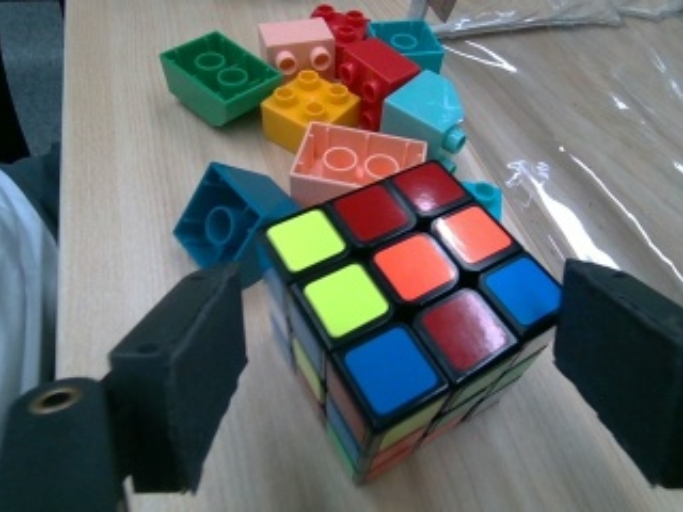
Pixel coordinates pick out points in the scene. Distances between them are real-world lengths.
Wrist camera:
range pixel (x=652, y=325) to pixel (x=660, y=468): 22 mm.
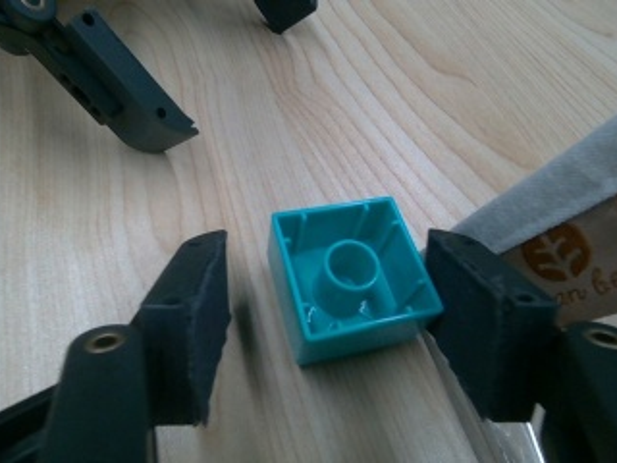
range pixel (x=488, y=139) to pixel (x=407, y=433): 110 mm.
